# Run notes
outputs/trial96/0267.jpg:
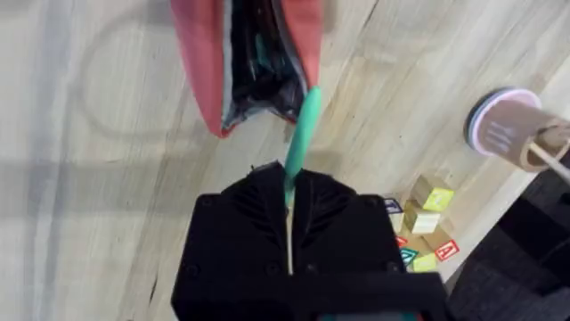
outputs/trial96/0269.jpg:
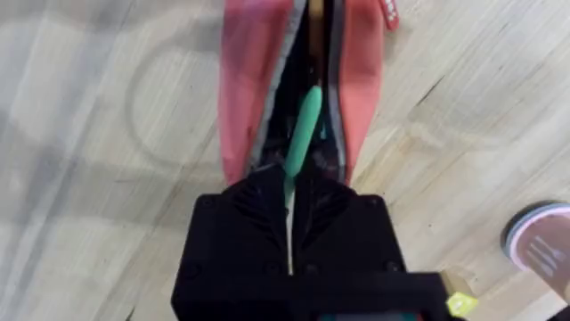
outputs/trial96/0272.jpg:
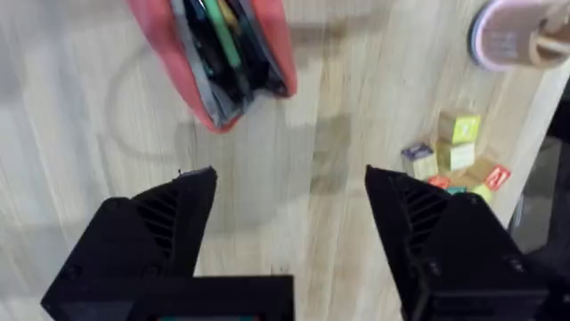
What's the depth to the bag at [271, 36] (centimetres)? 24.2
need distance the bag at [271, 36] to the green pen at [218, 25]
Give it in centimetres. 5.0
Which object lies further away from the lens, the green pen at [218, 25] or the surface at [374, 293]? surface at [374, 293]
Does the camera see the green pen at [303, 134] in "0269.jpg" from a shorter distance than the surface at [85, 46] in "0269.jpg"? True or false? true
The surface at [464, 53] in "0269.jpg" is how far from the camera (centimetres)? 26.0
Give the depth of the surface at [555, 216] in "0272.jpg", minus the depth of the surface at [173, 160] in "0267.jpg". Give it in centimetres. 146.2
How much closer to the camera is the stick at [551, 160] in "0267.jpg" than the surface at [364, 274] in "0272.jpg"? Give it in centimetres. 16.2
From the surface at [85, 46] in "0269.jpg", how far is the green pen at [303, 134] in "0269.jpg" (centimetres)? 19.5
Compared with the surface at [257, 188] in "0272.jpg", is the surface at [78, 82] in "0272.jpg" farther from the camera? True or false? false
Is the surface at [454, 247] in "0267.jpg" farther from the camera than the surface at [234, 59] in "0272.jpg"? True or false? true
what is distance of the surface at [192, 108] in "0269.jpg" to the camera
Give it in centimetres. 27.5
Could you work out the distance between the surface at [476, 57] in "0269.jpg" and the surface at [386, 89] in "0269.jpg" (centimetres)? 7.3
